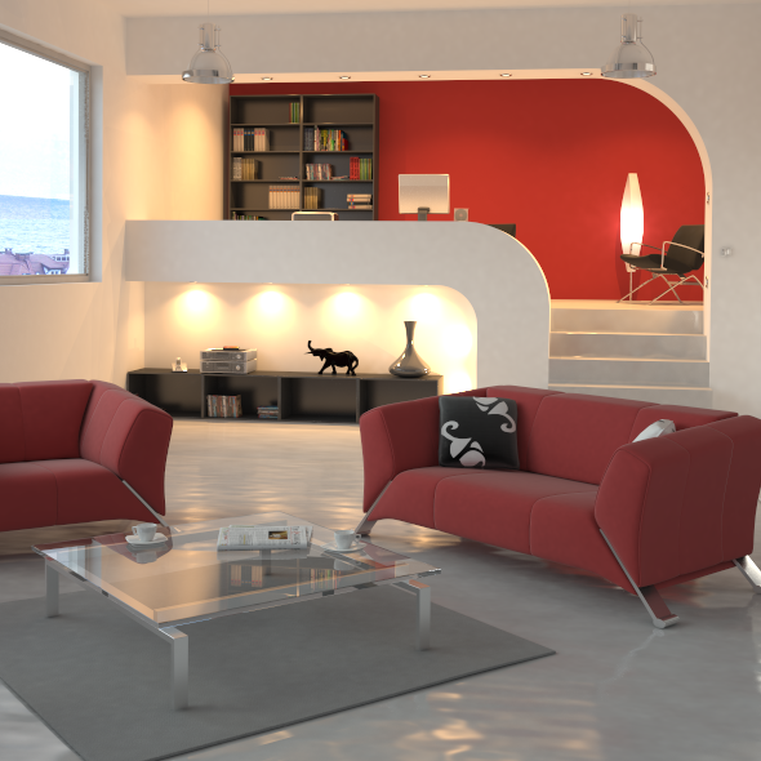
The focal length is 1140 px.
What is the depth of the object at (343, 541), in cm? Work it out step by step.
Opposite edges: (321, 545), (364, 547)
Physical span ≈ 16.3 cm
Span in the image = sqrt((364 - 321)^2 + (547 - 545)^2) = 43 px
Distance from the camera = focal length * physical span / span in the image = 1140 * 16.3 / 43 = 432.1 cm
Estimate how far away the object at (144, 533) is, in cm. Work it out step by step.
Opposite edges: (125, 536), (168, 536)
Physical span ≈ 16.6 cm
Span in the image = 168 - 125 = 43 px
Distance from the camera = focal length * physical span / span in the image = 1140 * 16.6 / 43 = 440.1 cm
